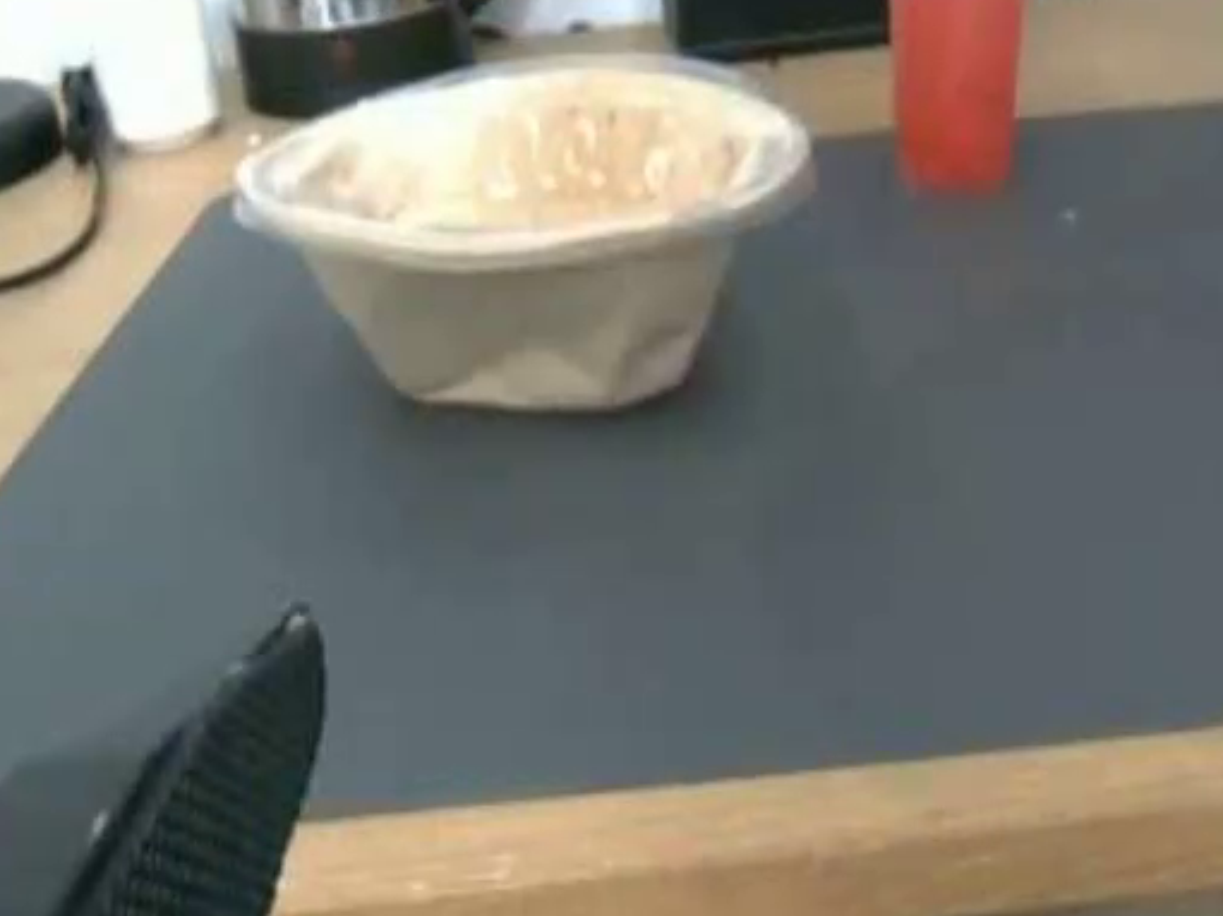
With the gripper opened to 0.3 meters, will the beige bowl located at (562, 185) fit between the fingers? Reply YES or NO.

YES

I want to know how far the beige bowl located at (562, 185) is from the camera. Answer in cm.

~48.4 centimeters

